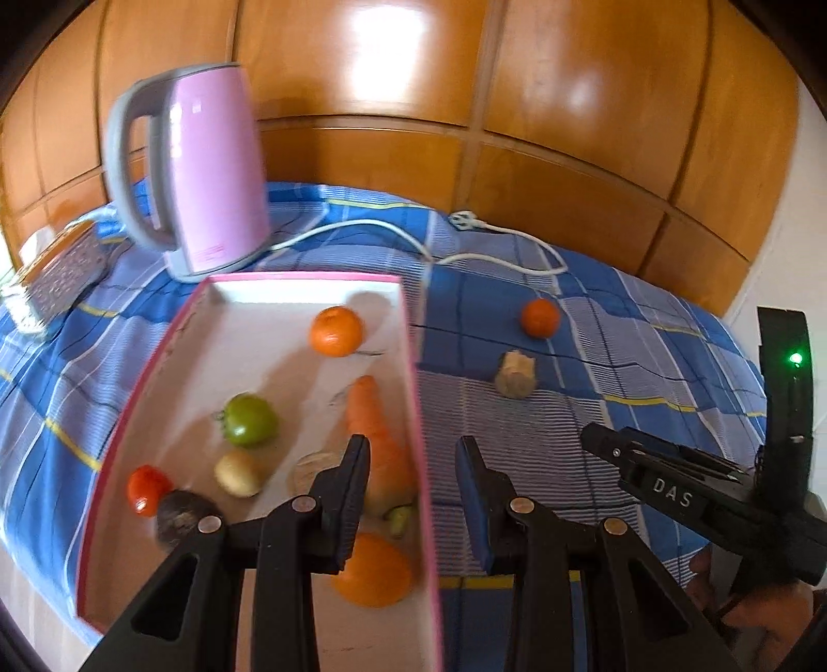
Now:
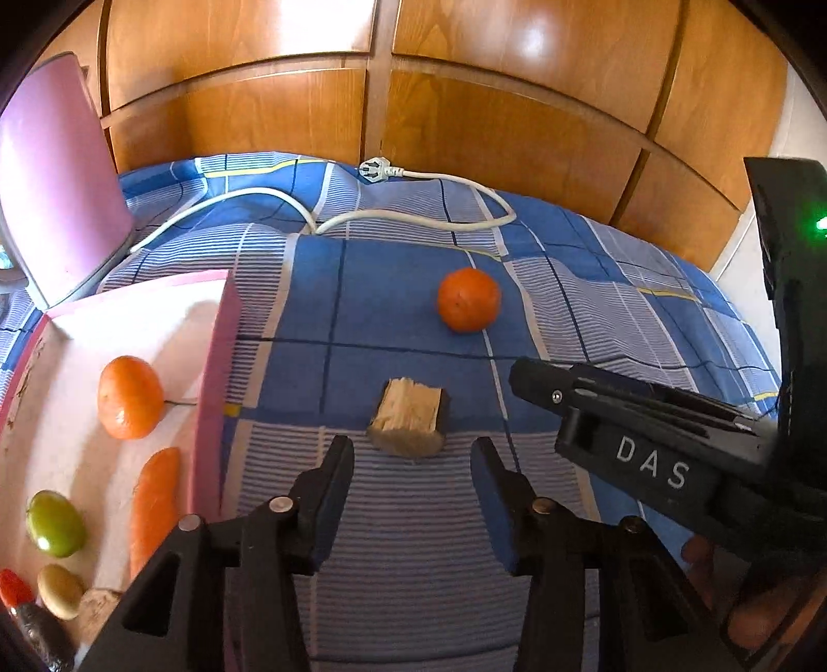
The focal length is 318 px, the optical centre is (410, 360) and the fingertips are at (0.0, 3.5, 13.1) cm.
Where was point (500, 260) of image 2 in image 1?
[555, 297]
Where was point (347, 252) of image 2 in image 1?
[465, 281]
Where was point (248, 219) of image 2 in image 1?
[381, 244]
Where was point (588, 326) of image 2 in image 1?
[613, 345]
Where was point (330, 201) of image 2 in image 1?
[436, 241]
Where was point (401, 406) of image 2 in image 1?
[516, 362]
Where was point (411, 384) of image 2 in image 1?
[519, 354]
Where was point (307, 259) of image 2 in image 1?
[436, 280]
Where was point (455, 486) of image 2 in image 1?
[540, 416]
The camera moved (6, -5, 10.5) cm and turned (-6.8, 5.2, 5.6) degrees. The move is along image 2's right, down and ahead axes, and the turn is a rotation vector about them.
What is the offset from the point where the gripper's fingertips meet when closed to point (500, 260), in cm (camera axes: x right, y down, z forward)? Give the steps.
Match in image 1: (555, 297)
Lens distortion: too large to triangulate
Depth ≈ 25.0 cm
Right of the camera ≈ 7.5 cm
Down from the camera ≈ -8.3 cm
From the fingertips = (right, down, depth) - fingertips = (7.5, -8.3, 25.0) - (0.0, 3.5, 13.1) = (7.5, -11.8, 11.9) cm
Is that point where the fingertips would close? no
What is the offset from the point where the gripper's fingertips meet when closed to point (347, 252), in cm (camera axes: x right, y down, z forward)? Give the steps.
Match in image 1: (465, 281)
Lens distortion: too large to triangulate
Depth ≈ 20.7 cm
Right of the camera ≈ -4.3 cm
Down from the camera ≈ -7.4 cm
From the fingertips = (right, down, depth) - fingertips = (-4.3, -7.4, 20.7) - (0.0, 3.5, 13.1) = (-4.3, -10.9, 7.6) cm
Is that point where the fingertips would close? no
